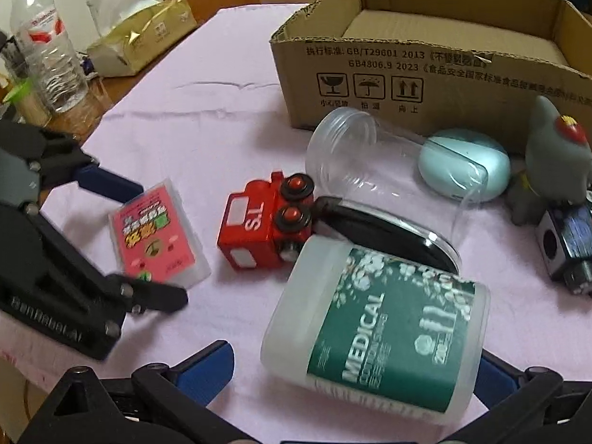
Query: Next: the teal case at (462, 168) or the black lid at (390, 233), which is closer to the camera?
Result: The black lid.
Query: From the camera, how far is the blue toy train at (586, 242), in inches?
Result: 6.3 in.
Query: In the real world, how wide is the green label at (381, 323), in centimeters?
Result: 5.3 cm.
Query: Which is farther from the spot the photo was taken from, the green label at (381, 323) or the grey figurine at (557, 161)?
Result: The grey figurine.
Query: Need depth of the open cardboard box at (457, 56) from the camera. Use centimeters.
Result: 17.2 cm.
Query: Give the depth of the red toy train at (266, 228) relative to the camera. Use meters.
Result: 0.174 m.
